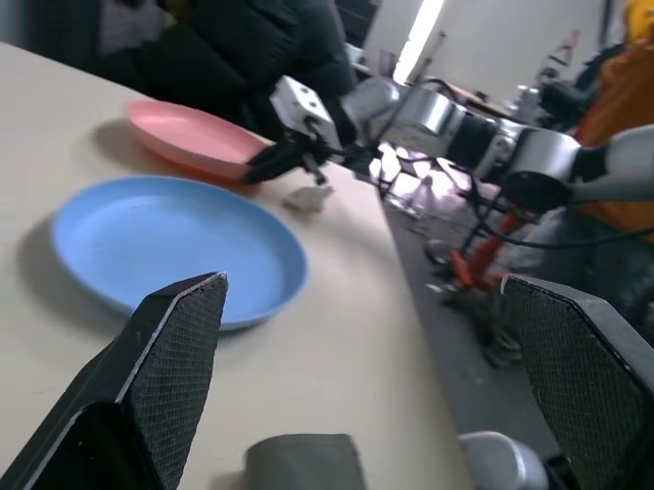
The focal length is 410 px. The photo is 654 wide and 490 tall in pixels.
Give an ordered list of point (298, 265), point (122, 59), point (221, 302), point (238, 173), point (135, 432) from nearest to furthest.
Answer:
point (135, 432), point (221, 302), point (298, 265), point (238, 173), point (122, 59)

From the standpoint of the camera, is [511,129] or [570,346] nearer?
[570,346]

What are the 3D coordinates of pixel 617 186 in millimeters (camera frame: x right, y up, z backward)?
(269, 58, -373)

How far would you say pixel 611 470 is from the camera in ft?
0.211

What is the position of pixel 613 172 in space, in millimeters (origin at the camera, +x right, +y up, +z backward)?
(265, 72, -372)

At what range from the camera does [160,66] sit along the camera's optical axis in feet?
2.666

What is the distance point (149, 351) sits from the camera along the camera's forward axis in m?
0.064

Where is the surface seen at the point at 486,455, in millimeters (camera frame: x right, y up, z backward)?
(177, -231, -448)

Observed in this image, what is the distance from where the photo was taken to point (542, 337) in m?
0.086

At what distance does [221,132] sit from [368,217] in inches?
9.41

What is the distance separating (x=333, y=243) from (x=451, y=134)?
0.571 feet

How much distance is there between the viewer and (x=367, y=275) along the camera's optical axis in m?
0.429

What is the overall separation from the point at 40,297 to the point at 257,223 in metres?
0.193

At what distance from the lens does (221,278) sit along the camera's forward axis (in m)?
0.101

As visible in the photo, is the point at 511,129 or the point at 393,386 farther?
the point at 511,129

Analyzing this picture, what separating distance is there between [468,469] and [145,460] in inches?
10.76

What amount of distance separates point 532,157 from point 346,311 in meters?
0.242

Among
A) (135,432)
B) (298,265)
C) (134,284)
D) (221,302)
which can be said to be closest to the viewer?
(135,432)

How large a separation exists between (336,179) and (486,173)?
10.58 inches

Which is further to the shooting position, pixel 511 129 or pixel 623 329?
pixel 511 129

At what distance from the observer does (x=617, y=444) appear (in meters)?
0.063

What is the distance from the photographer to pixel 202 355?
8.5 cm

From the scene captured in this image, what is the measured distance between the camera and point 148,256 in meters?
0.309
